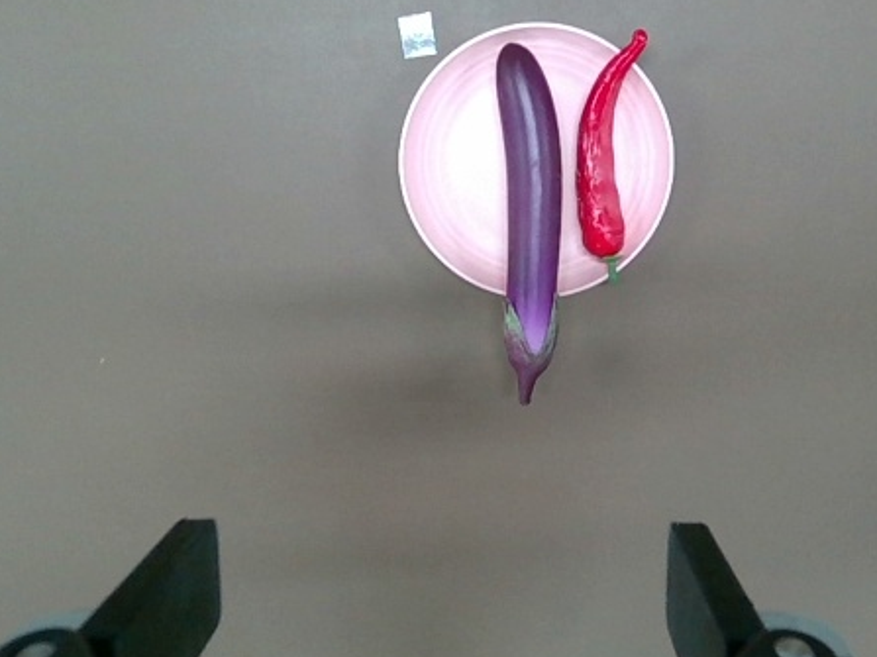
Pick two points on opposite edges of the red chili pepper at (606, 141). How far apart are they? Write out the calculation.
True span: about 14.2 cm
Opposite edges: (593, 253), (617, 53)
Apparent span = sqrt((617 - 593)^2 + (253 - 53)^2) = 201 px
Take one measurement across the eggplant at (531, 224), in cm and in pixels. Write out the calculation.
True span: about 22.9 cm
Opposite edges: (526, 49), (537, 378)
Apparent span = sqrt((537 - 526)^2 + (378 - 49)^2) = 329 px
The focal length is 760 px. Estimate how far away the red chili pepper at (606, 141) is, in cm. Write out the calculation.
Depth = focal length * true span / apparent span = 760 * 14.2 / 201 = 53.7 cm
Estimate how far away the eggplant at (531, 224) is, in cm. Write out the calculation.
Depth = focal length * true span / apparent span = 760 * 22.9 / 329 = 52.9 cm
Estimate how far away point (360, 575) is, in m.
0.626
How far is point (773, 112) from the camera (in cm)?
56.9
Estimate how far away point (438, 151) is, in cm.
55.7
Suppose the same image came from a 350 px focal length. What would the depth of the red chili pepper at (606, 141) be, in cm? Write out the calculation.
Depth = focal length * true span / apparent span = 350 * 14.2 / 201 = 24.7 cm
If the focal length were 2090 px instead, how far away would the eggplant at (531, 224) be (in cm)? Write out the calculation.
Depth = focal length * true span / apparent span = 2090 * 22.9 / 329 = 145.5 cm
